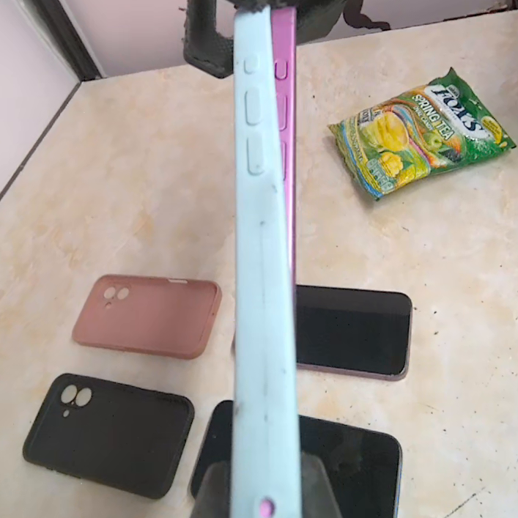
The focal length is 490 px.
- Suppose a calibration error shifted a marker from the slim pink phone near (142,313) to the green snack packet near (426,133). In which direction is the shift, right or left?
A: left B: right
- B: right
- Bucketing x into two bins where bin 0 is the right half, which does the slim pink phone fall in, column 1 or column 0?
A: column 0 B: column 1
- B: column 1
- Suppose a haze effect is added that grows stronger toward the top of the picture; which of the slim pink phone or the green snack packet near (426,133) looks hazier?
A: the green snack packet B: the slim pink phone
- A: the green snack packet
- If the photo is trimmed a little at a time from the bottom, which of the green snack packet near (426,133) or the slim pink phone gets cut off first?
A: the green snack packet B: the slim pink phone
- B: the slim pink phone
